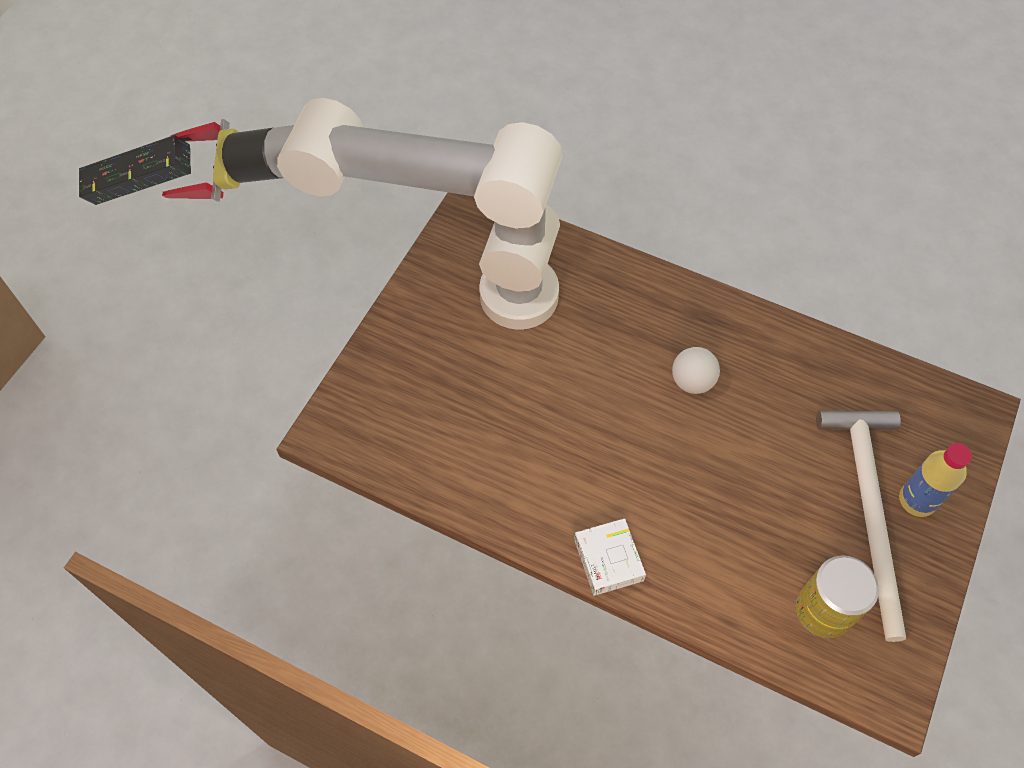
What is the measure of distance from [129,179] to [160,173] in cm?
5.0

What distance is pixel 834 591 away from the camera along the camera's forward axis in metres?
1.22

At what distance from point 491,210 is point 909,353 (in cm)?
150.3

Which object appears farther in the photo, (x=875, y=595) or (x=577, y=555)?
(x=577, y=555)

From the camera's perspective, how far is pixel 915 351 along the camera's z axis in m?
2.44

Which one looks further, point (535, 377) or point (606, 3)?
point (606, 3)

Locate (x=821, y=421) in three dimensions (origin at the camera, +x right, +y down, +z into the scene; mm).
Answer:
(433, 52, 1427)

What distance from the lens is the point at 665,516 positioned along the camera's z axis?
1382 mm

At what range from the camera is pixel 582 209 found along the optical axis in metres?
2.65

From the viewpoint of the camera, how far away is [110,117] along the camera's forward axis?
2.79 meters

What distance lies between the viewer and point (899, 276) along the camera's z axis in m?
2.55

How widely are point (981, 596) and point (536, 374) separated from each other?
1250mm

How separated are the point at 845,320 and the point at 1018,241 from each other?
53.7cm

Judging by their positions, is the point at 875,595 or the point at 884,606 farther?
the point at 884,606

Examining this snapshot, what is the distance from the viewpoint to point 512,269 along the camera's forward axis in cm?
140.7

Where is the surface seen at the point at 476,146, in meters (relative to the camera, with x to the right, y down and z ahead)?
(-0.045, -0.304, 1.307)

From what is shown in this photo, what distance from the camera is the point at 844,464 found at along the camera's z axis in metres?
1.42
